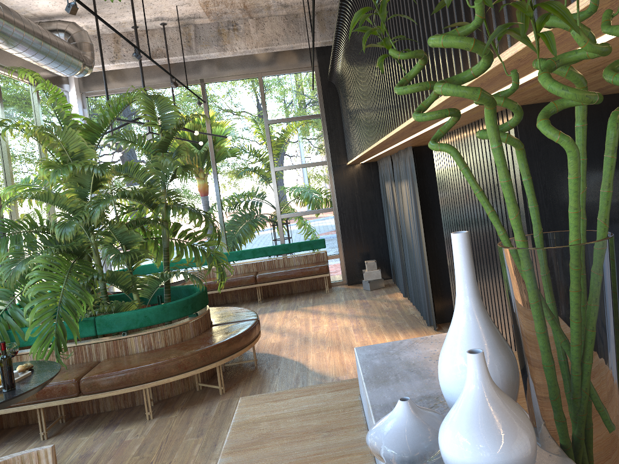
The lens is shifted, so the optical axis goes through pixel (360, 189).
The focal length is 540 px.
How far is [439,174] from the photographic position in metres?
4.92

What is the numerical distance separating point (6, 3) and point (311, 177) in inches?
192

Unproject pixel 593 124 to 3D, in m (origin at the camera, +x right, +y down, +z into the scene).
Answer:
(1.33, -0.37, 3.07)

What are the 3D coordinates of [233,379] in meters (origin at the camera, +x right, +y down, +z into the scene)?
(-1.21, 1.83, 5.14)

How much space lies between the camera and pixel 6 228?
5059 mm

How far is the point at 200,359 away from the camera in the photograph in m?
4.59

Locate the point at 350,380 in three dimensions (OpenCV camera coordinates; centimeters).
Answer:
(-3, 66, 183)

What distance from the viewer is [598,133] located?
3.08m

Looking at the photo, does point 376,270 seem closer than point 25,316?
No

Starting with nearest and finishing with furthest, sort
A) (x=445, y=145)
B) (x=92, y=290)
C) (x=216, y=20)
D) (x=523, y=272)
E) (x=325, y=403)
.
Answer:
(x=523, y=272) < (x=445, y=145) < (x=325, y=403) < (x=92, y=290) < (x=216, y=20)

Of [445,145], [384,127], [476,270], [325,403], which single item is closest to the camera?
[445,145]

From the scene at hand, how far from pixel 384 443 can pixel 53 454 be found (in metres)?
1.07

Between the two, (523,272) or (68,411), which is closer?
(523,272)

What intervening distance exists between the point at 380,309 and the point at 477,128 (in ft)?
13.3

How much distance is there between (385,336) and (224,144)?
479cm

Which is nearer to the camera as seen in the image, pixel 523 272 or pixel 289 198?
pixel 523 272

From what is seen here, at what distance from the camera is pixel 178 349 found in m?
4.72

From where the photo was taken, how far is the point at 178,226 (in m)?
5.80

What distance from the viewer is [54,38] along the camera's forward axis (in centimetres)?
597

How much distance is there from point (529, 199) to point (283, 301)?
25.5 feet

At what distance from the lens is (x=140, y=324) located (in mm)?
4812

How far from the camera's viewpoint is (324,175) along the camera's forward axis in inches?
365

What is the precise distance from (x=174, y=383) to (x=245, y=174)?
4.71m
